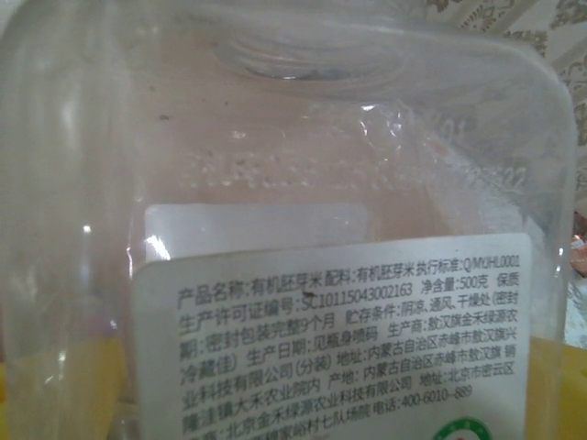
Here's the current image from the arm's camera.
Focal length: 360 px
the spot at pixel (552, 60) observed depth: 47.0 cm
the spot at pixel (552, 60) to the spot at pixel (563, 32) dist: 3.6 cm
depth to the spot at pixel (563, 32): 44.3 cm
